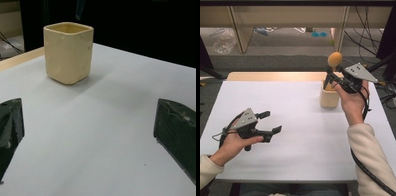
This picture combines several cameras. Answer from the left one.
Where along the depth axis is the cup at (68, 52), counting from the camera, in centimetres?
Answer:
It's about 34.3 cm away.
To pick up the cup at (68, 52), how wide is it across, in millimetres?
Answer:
That'd be about 97 mm.
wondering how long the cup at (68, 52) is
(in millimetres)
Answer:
138 mm.
